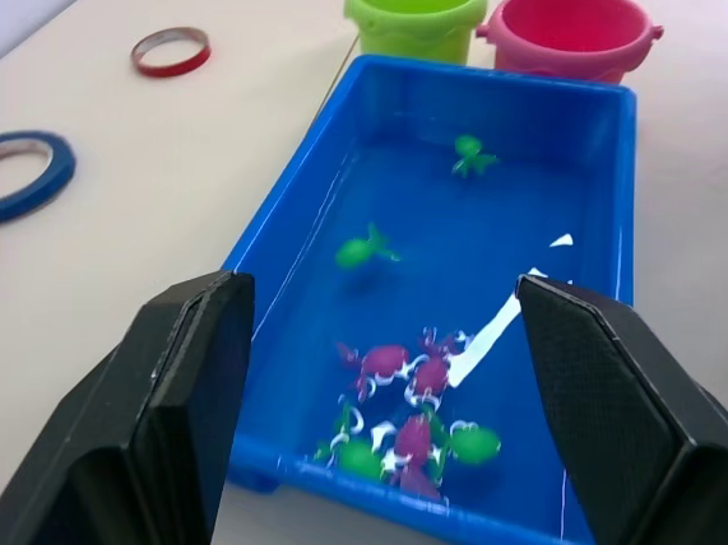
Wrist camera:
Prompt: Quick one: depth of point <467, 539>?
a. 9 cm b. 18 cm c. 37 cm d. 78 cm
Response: b

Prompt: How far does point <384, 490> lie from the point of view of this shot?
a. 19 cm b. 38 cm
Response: a

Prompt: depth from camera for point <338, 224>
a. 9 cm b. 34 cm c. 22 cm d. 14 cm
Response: b

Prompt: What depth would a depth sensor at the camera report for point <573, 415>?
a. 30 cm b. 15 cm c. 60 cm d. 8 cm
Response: d

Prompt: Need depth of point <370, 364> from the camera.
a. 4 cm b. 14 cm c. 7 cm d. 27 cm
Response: d

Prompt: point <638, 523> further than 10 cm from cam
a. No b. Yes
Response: a

